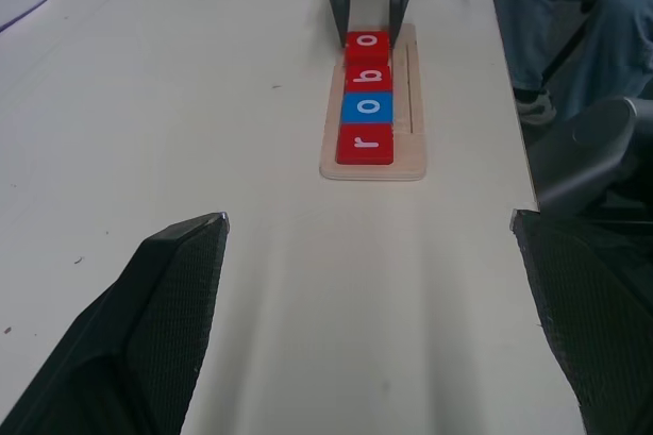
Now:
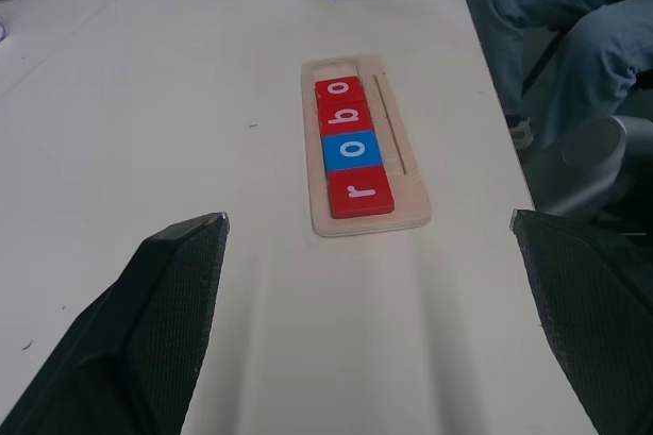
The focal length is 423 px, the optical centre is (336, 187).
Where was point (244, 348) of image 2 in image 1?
[250, 269]
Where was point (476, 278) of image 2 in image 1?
[462, 228]
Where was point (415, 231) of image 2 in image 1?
[411, 183]
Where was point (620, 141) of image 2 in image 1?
[629, 123]
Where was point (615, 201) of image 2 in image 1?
[619, 180]
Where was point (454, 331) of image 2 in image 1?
[435, 270]
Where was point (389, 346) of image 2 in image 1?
[376, 278]
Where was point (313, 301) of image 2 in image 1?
[313, 236]
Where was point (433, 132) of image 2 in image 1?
[440, 96]
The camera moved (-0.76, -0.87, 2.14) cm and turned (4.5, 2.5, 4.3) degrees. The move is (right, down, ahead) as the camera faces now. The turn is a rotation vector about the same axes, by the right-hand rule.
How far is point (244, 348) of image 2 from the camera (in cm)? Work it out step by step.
In image 1: (250, 269)
Lens distortion: small
Corrected for the turn = (250, 269) rotated by (-4.5, -2.5, -4.3) degrees = (237, 312)
Disparity in y = 312 − 348 = -36 px
Pixels from centre = 312 − 187 = 125 px
Depth = (focal length × move down − pixels from centre × move ahead) / disparity = (423 × (-0.87) − 125 × 2.14) / (-36) = (-368.01 − 267.5) / (-36) = -635.51 / (-36) = 17.7 cm
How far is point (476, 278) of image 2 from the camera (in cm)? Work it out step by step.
In image 1: (462, 228)
Lens distortion: small
Corrected for the turn = (462, 228) rotated by (-4.5, -2.5, -4.3) degrees = (447, 252)
Disparity in x = 447 − 476 = -29 px
Pixels from centre = 447 − 336 = 111 px
Depth = (focal length × move right − pixels from centre × move ahead) / disparity = (423 × (-0.76) − 111 × 2.14) / (-29) = (-321.48 − 237.54) / (-29) = -559.02 / (-29) = 19.3 cm
